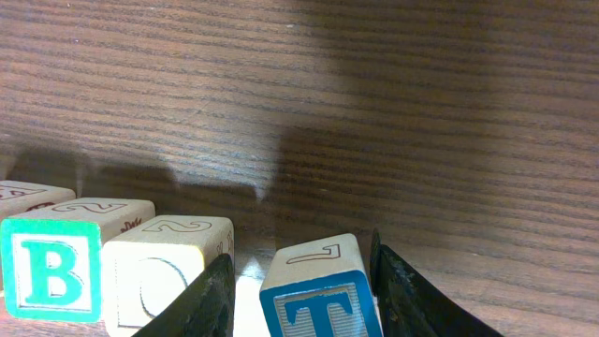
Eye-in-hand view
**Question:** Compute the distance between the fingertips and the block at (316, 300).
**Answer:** 1.5cm

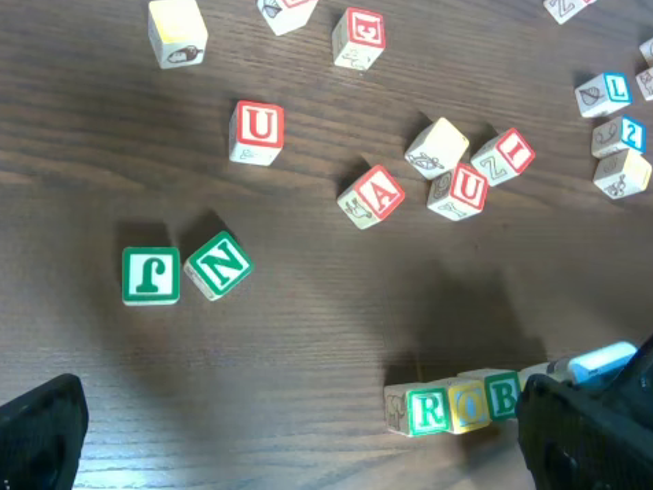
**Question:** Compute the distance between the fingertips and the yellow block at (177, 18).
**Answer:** 26.9cm

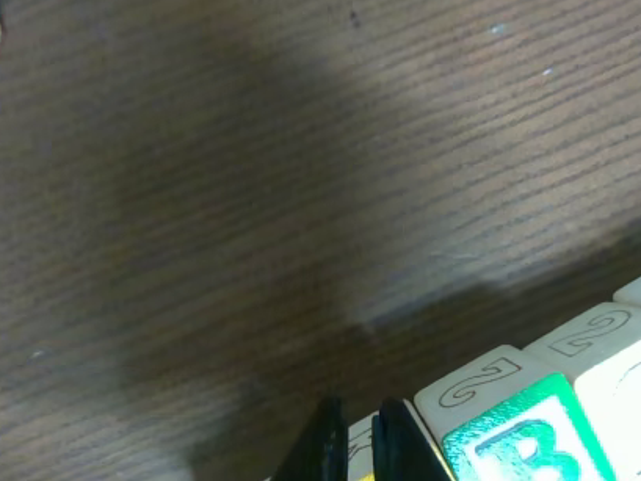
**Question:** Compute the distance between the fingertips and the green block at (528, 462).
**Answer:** 4.0cm

